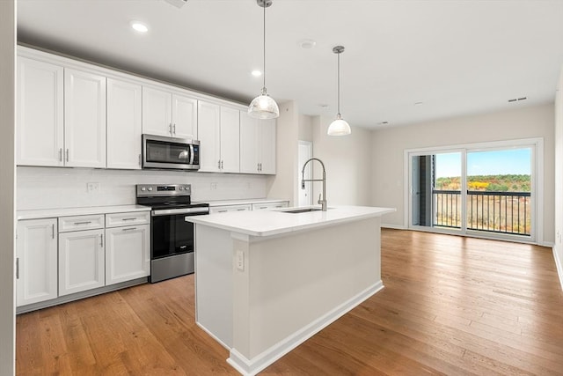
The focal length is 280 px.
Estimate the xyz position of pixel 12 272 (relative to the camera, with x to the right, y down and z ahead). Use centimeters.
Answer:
(-65, 20, 67)

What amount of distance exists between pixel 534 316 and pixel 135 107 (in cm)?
473

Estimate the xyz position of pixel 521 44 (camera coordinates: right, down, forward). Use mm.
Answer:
(2597, -1553, 2992)

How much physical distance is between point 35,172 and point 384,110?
223 inches

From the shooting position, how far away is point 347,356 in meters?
1.94

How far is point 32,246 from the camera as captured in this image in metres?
2.56

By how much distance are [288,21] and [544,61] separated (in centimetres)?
326

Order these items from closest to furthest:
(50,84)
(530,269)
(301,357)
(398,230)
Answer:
(301,357) < (50,84) < (530,269) < (398,230)

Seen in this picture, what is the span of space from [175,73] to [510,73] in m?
4.57

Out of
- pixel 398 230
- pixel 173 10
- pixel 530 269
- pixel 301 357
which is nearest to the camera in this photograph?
pixel 301 357

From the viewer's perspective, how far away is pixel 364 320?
2438 millimetres

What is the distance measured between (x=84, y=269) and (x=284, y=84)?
3.47m

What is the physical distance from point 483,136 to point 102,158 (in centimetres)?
697

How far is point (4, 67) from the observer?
2.12ft

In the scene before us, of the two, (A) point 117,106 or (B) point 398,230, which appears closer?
(A) point 117,106

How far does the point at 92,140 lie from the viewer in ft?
10.3

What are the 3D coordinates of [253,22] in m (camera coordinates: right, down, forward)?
(-0.26, -1.55, 2.58)

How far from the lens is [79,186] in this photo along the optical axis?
3293mm

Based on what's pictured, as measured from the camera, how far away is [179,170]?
3.96 meters

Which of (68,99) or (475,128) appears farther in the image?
(475,128)

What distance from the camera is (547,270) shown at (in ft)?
12.3

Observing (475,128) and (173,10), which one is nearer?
(173,10)

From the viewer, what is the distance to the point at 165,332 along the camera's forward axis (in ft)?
7.34
